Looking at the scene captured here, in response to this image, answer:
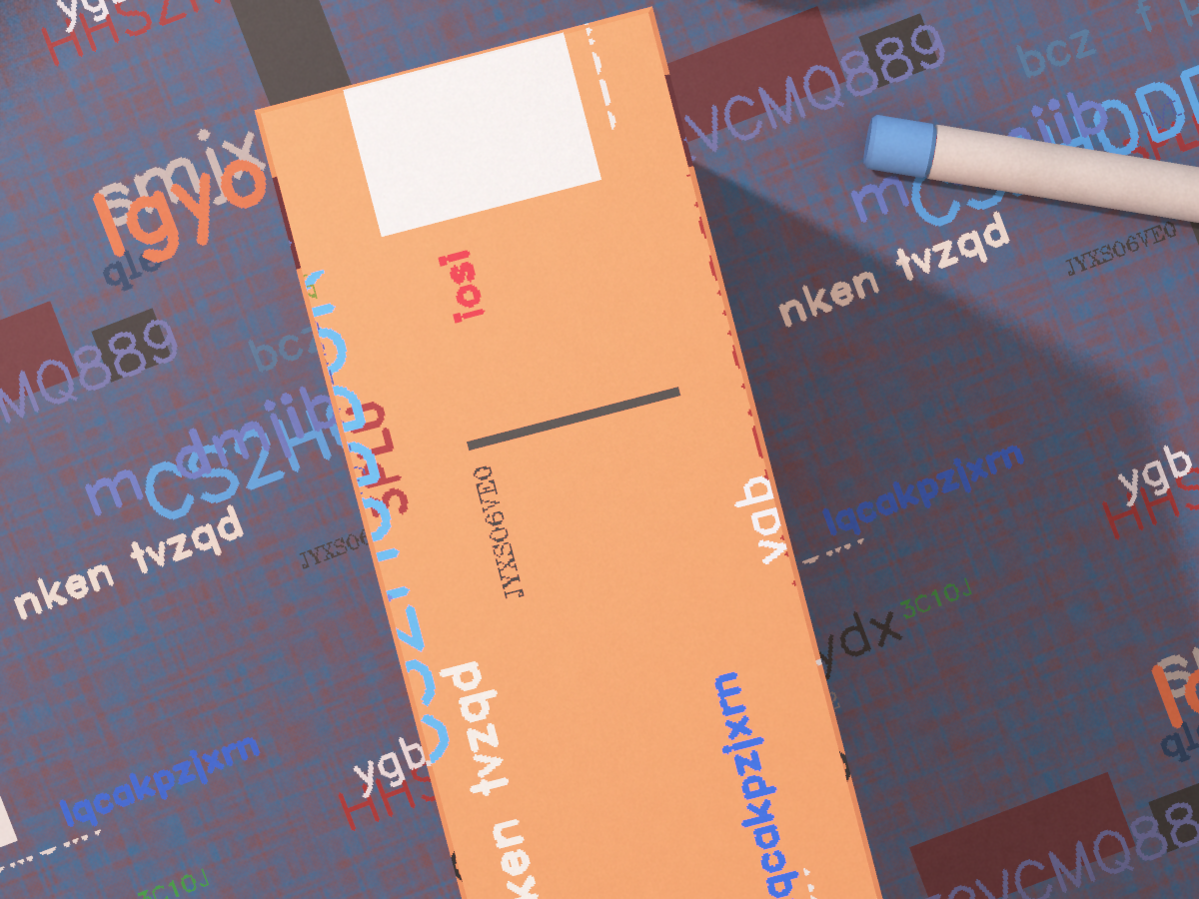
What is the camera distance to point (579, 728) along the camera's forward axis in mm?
402

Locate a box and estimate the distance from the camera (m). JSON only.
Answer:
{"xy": [567, 477], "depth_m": 0.401}

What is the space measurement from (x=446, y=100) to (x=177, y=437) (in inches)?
9.33

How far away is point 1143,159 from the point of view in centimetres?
61.0

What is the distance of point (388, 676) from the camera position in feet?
2.04

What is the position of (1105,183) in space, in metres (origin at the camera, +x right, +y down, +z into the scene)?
(0.109, -0.058, 0.607)

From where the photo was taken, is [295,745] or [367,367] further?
[295,745]

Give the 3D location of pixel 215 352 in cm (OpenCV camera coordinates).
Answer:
(-8.5, -2.2, 62.0)

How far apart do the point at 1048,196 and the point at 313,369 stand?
16.5 cm

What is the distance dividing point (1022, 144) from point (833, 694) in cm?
12.8

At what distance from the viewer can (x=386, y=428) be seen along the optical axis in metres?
0.40

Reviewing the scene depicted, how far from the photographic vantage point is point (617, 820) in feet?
1.32

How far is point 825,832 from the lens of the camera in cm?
40.2

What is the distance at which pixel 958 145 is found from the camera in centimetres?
60.6

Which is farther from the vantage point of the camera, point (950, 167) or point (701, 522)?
point (950, 167)

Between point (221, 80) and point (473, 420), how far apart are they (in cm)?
23.9

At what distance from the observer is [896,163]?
60.8cm
